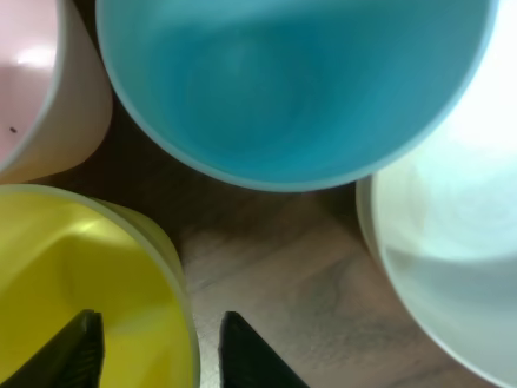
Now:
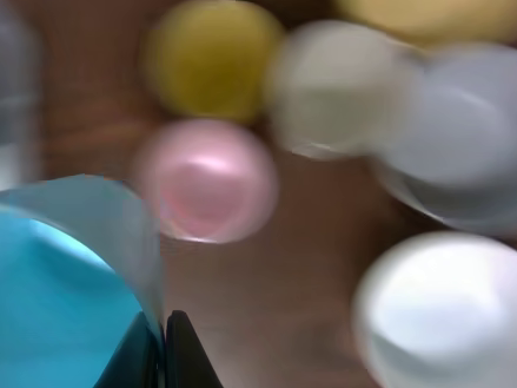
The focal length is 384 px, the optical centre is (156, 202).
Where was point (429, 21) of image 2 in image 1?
out of view
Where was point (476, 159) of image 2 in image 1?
out of view
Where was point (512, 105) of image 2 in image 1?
out of view
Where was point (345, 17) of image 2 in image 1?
out of view
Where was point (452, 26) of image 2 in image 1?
out of view
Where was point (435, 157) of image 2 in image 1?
out of view
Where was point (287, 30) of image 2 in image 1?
out of view
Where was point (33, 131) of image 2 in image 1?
out of view
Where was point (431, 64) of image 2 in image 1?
out of view
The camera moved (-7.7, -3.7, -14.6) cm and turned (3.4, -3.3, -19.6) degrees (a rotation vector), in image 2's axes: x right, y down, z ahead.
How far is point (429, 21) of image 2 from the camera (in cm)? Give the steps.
In image 1: out of view, so can't triangulate
Depth ≈ 29.9 cm
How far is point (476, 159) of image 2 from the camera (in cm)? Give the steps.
In image 1: out of view, so can't triangulate
Depth ≈ 28.6 cm
